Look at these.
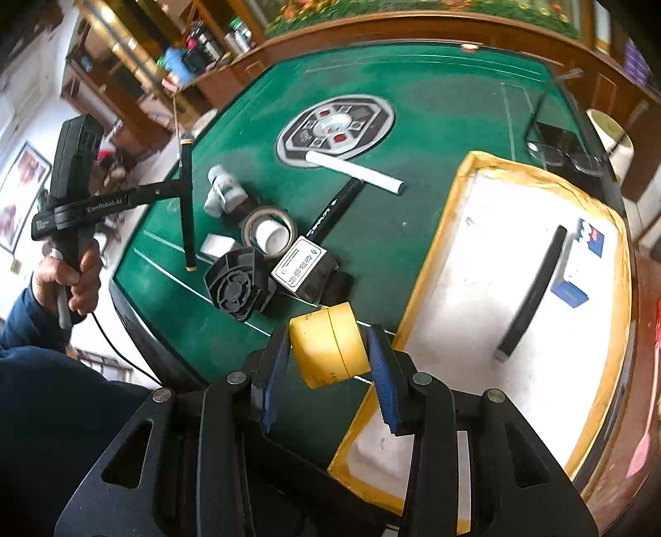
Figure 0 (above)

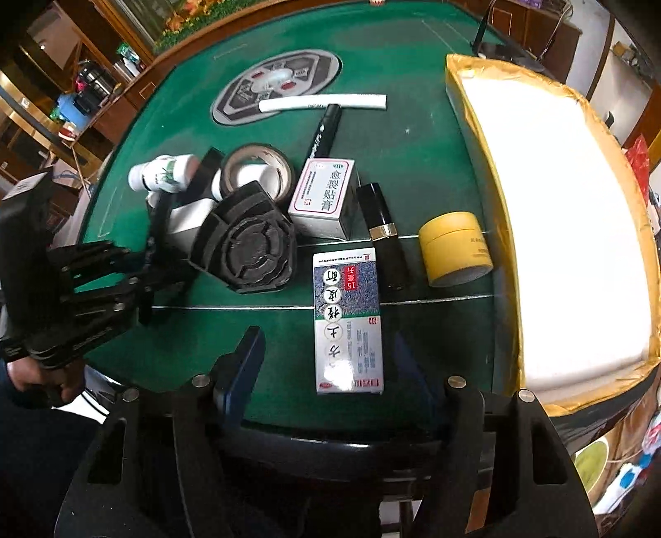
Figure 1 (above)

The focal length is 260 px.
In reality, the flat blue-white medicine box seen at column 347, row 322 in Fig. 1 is 3.4 centimetres wide.
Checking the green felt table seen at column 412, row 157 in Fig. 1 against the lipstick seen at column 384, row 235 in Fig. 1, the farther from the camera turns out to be the green felt table.
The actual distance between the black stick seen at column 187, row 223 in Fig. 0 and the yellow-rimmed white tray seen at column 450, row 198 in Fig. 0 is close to 25.3 centimetres.
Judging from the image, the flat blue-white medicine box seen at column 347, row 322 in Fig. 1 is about 7.4 centimetres long.
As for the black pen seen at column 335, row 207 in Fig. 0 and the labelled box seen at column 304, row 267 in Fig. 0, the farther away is the black pen.
